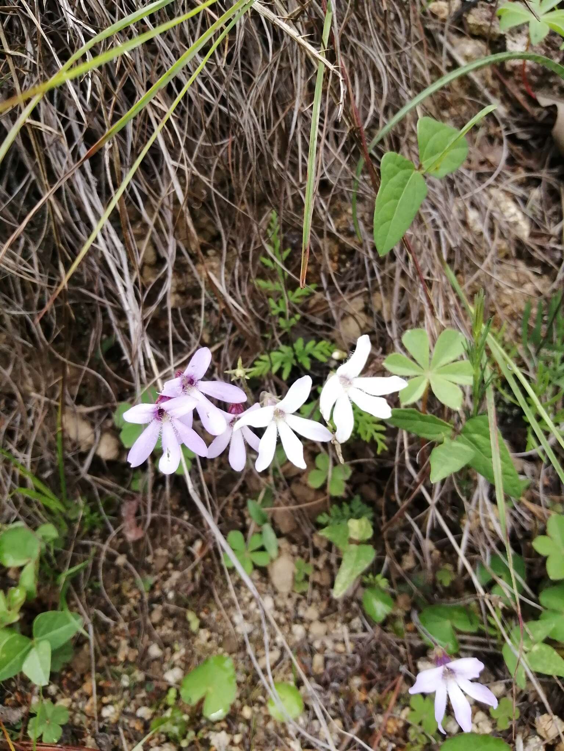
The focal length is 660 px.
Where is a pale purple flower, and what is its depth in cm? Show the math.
Position in the image: (356, 391)
Opposite edges: (335, 437), (369, 337)
Apparent size = √((369 - 335)² + (437 - 337)²) = 106 px
Real size ≈ 3.0 cm
Depth = focal length × real size / apparent size = 660 × 3.0 / 106 = 18.7 cm
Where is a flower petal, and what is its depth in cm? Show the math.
Position in the image: (380, 384)
Opposite edges: (353, 384), (407, 384)
Apparent size = 407 - 353 = 54 px
Real size ≈ 1.5 cm
Depth = focal length × real size / apparent size = 660 × 1.5 / 54 = 18.3 cm
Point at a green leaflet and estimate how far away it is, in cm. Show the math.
Position in the image: (396, 200)
Opposite edges: (385, 255), (404, 158)
Apparent size = √((404 - 385)² + (255 - 158)²) = 99 px
Real size ≈ 3.0 cm
Depth = focal length × real size / apparent size = 660 × 3.0 / 99 = 20.0 cm
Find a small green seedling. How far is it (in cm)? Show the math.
Position in the image: (211, 686)
Opposite edges: (204, 715), (220, 655)
Apparent size = √((220 - 204)² + (715 - 655)²) = 62 px
Real size ≈ 2.2 cm
Depth = focal length × real size / apparent size = 660 × 2.2 / 62 = 23.4 cm
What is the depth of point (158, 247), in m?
0.242
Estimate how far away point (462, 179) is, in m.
0.263
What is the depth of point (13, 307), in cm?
24.0
